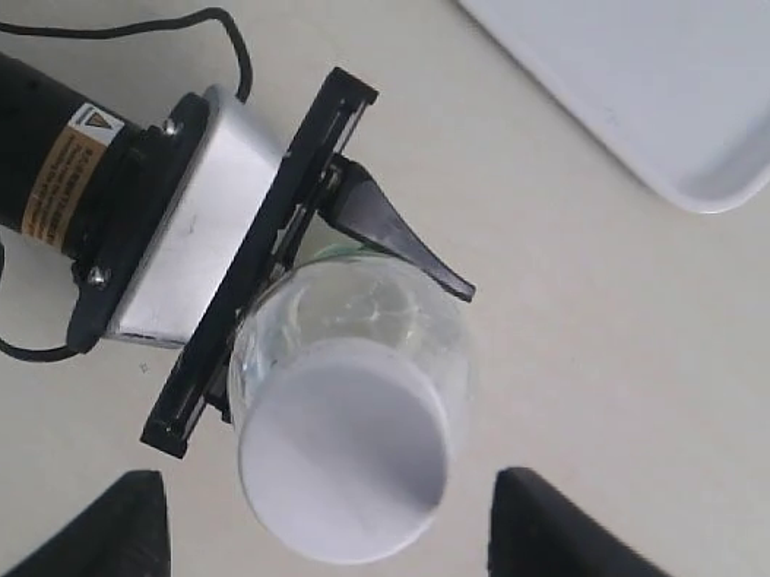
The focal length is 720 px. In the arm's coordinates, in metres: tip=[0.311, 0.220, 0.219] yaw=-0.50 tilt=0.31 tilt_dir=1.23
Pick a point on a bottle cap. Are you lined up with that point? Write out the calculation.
Bottle cap: pixel (347, 456)
Going straight down, the gripper lands at: (335, 492)
Error right in the picture ≈ 0.002 m
Error up in the picture ≈ 0.007 m
Picture right, in the arm's axes = (cos(yaw), sin(yaw)) = (cos(-0.50), sin(-0.50)) = (0.878, -0.479)
Picture up, in the arm's axes = (-sin(yaw), cos(yaw)) = (0.479, 0.878)
Move = error right · picture right + error up · picture up = 0.002 · (0.878, -0.479) + 0.007 · (0.479, 0.878) = (0.005, 0.005) m
Target = tip + move = (0.311, 0.220) + (0.005, 0.005) = (0.316, 0.225) m
Length of the move = √(0.005² + 0.005²) = 0.007 m
Lined up (within 0.02 m)? 0.007 < 0.02, so yes
